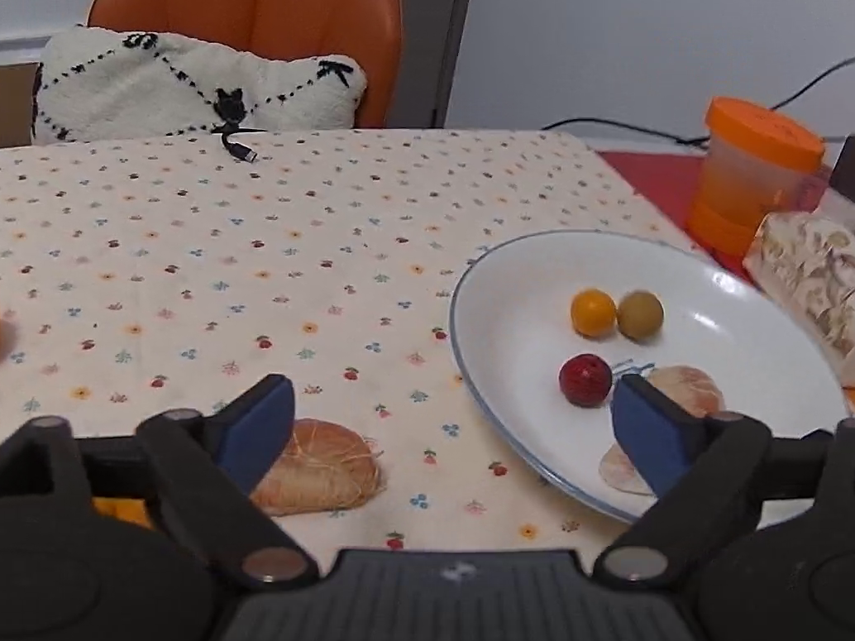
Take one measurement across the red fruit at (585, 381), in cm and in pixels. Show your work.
Physical size ~ 2.4 cm
Edge pixels: (585, 354), (585, 407)
Apparent size = 407 - 354 = 53 px
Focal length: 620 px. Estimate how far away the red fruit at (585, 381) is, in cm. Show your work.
Depth = focal length * physical size / apparent size = 620 * 2.4 / 53 = 28.1 cm
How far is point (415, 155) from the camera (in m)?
0.48
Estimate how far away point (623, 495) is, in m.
0.22
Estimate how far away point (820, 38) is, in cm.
75.5
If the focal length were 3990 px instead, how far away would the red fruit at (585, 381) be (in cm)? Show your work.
Depth = focal length * physical size / apparent size = 3990 * 2.4 / 53 = 180.7 cm
